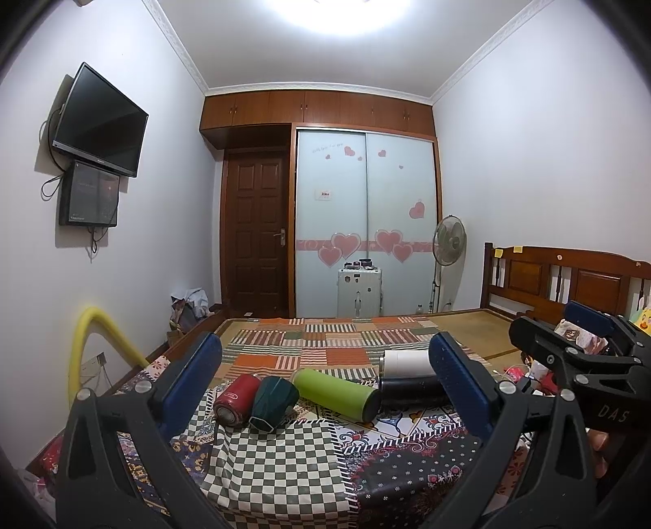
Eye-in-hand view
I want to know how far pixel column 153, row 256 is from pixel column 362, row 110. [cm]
Best guess: 235.5cm.
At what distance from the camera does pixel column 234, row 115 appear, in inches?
That's 83.8in.
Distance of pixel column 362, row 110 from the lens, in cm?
Roughly 223.5cm.
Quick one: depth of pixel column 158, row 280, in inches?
Maybe 62.0in.
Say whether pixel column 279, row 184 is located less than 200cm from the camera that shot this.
no
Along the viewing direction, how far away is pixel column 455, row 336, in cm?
118.2cm or so.
